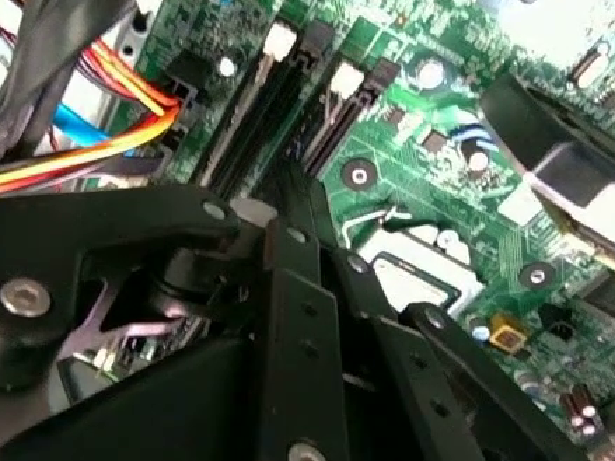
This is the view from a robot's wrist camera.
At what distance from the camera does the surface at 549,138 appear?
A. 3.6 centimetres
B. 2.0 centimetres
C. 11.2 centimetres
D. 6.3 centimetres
C
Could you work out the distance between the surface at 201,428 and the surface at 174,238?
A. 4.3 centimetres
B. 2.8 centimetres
A
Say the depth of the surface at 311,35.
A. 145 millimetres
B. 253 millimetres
A
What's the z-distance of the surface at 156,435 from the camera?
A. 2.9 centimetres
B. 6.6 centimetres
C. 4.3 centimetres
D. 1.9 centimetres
B
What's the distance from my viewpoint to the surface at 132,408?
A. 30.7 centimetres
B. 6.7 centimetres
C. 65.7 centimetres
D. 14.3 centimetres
B
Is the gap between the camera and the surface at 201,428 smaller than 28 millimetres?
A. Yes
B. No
B
